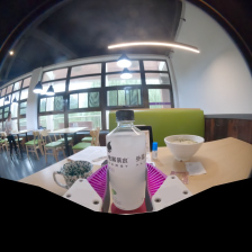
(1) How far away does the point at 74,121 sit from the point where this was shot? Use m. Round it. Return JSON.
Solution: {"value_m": 2.9}
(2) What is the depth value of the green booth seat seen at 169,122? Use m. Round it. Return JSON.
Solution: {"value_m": 1.2}
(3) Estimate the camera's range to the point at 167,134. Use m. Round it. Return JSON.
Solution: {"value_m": 1.2}
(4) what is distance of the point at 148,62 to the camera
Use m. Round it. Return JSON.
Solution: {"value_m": 2.7}
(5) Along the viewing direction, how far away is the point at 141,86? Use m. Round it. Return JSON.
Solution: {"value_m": 2.8}
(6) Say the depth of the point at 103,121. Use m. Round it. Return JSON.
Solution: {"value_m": 2.9}
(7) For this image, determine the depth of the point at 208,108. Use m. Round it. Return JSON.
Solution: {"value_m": 1.0}
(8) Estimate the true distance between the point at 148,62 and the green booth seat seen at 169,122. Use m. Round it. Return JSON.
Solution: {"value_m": 2.5}
